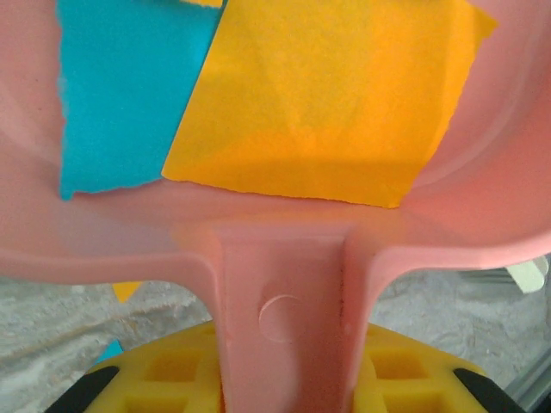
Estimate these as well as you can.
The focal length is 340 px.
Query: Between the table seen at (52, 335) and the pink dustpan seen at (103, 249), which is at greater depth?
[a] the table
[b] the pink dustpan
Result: [a] the table
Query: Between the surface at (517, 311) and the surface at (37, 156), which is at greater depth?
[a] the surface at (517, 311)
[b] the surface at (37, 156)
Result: [a] the surface at (517, 311)
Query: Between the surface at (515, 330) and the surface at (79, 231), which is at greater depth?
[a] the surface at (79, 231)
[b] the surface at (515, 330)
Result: [b] the surface at (515, 330)
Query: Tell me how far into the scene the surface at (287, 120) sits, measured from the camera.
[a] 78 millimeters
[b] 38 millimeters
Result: [a] 78 millimeters
